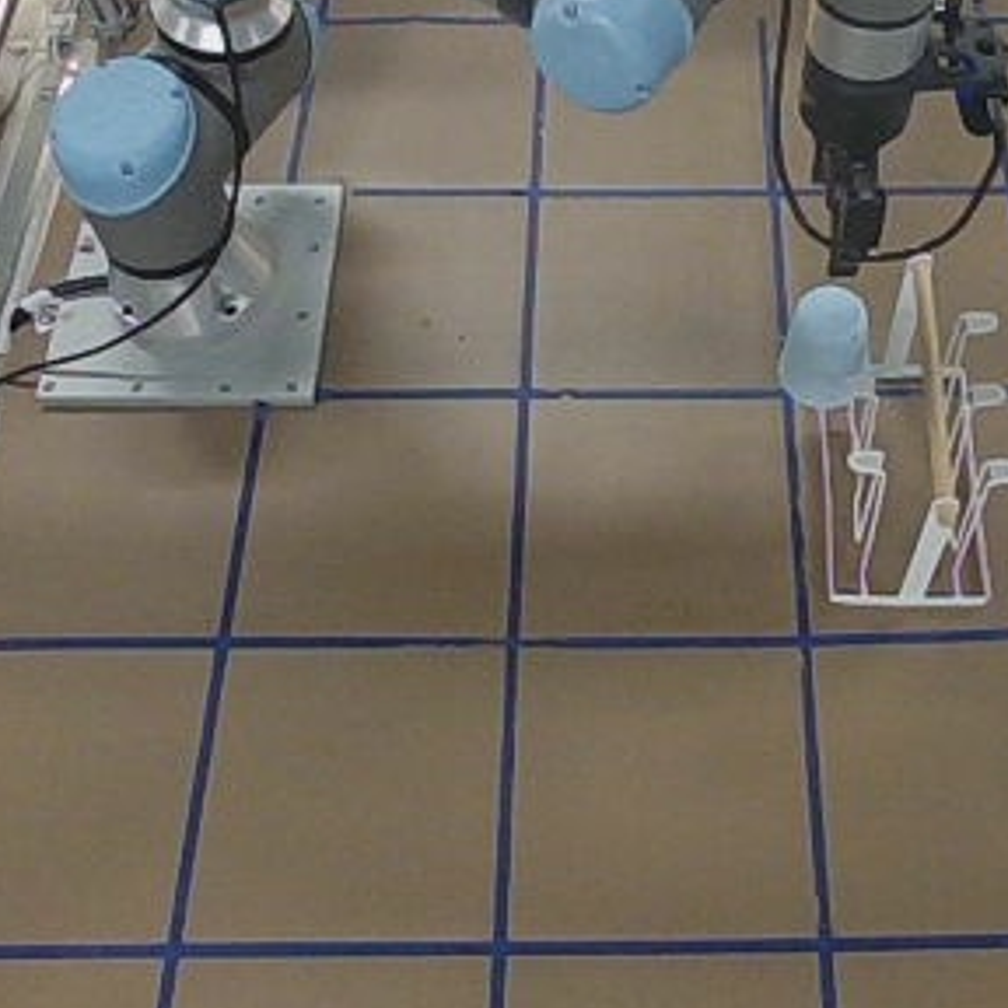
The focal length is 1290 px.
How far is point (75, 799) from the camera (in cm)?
100.2
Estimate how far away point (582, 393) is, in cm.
118.5
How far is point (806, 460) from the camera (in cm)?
114.8
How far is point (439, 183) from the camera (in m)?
1.309
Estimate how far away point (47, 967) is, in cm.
93.8
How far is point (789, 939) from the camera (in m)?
0.950
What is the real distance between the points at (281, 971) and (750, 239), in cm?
77.0
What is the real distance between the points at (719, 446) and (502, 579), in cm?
22.8
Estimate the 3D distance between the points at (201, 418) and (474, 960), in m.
0.542
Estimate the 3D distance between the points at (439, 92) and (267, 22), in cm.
31.9
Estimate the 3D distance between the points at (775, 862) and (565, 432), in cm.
41.6
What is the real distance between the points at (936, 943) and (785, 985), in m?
0.115
